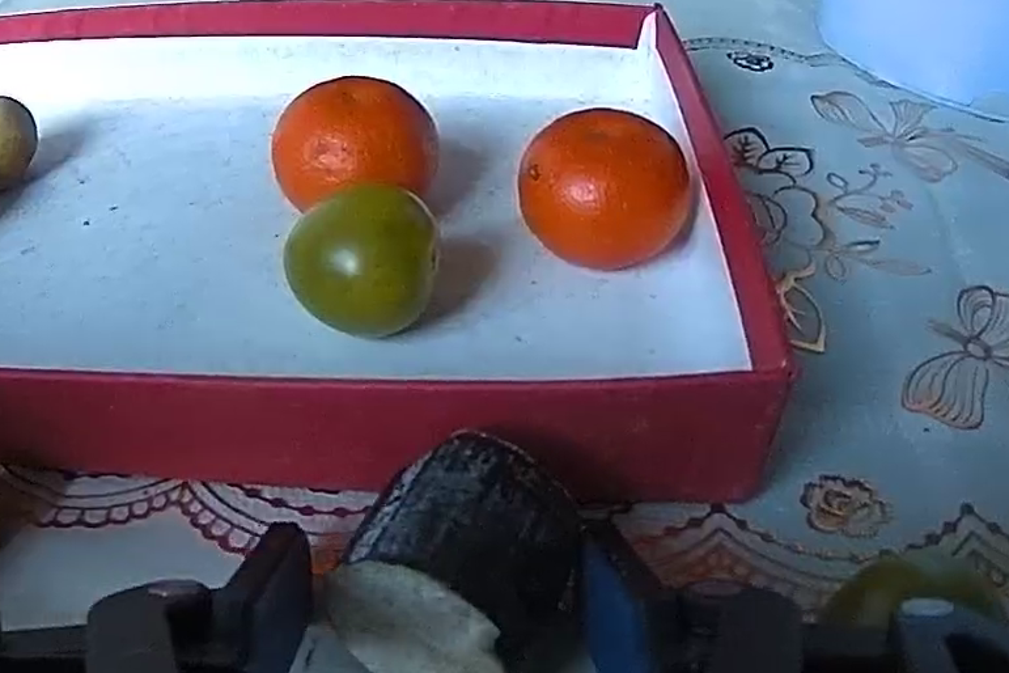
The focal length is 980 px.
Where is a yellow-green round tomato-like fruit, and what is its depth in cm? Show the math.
Location: (364, 250)
Edges: (284, 242), (436, 272)
Size in pixels = √((436 - 284)² + (272 - 242)²) = 155 px
Physical size ≈ 3.4 cm
Distance from the camera = focal length × physical size / size in pixels = 980 × 3.4 / 155 = 21.5 cm
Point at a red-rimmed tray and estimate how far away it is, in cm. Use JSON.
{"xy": [110, 321], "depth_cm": 23.0}
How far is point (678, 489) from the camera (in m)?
0.18
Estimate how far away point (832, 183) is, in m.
0.28
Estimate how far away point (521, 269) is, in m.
0.24
